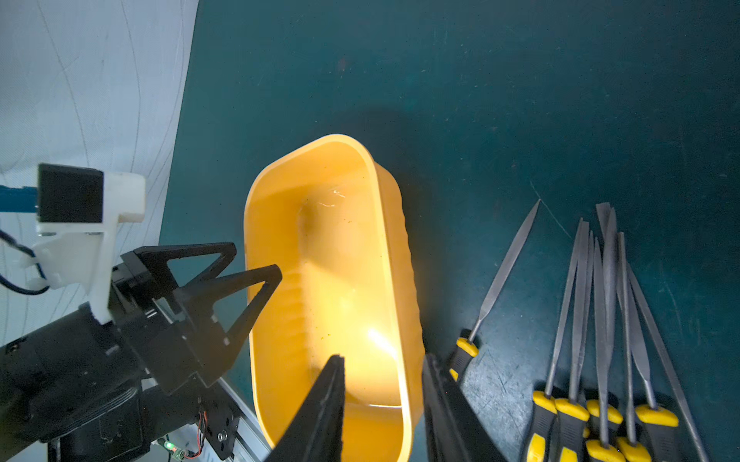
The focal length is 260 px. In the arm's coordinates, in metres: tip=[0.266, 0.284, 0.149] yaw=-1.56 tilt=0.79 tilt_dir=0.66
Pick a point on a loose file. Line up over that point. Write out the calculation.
Loose file: at (504, 271)
Going straight down, the gripper lands at: (459, 316)
Error right in the image ≈ 0.034 m
Error up in the image ≈ 0.035 m
Image right, in the arm's axes = (cos(yaw), sin(yaw)) = (cos(-1.56), sin(-1.56)) = (0.011, -1.000)
Image up, in the arm's axes = (-sin(yaw), cos(yaw)) = (1.000, 0.011)
Move = error right × image right + error up × image up = 0.034 × (0.011, -1.000) + 0.035 × (1.000, 0.011) = (0.035, -0.034) m
Goal = tip + move = (0.266, 0.284) + (0.035, -0.034) = (0.301, 0.250) m
Distance to move = √(0.035² + (-0.034)²) = 0.049 m
Lined up to begin with (within 0.02 m)? 0.049 ≥ 0.02, so no
